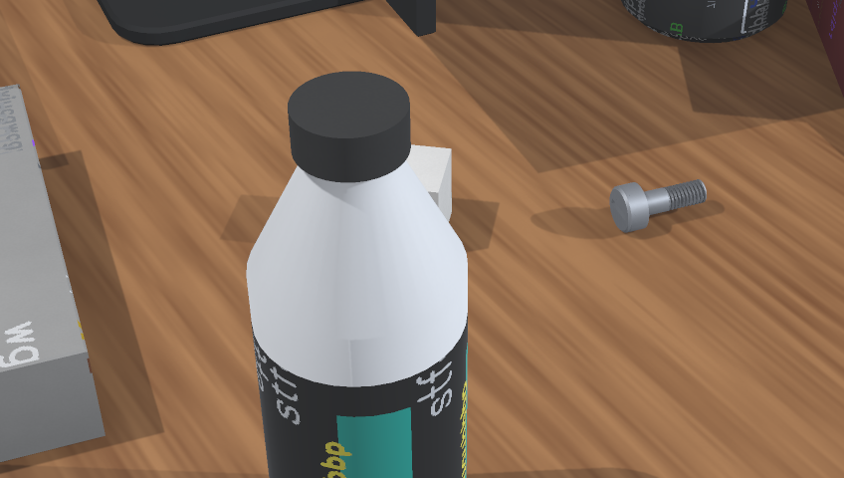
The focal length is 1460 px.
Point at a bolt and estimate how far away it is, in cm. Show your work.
Position in the image: (651, 202)
Edges: (612, 211), (706, 190)
Span in pixels = √((706 − 612)² + (211 − 190)²) = 96 px
Physical span ≈ 3.9 cm
Distance = focal length × physical span ÷ span in pixels = 1460 × 3.9 ÷ 96 = 59.3 cm
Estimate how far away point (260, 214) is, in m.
0.598
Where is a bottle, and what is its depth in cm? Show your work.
Position in the image: (358, 298)
Edges: (246, 274), (467, 274)
Span in pixels = 467 − 246 = 221 px
Physical span ≈ 5.8 cm
Distance = focal length × physical span ÷ span in pixels = 1460 × 5.8 ÷ 221 = 38.3 cm
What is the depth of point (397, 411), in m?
0.384
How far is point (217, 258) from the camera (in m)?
0.576
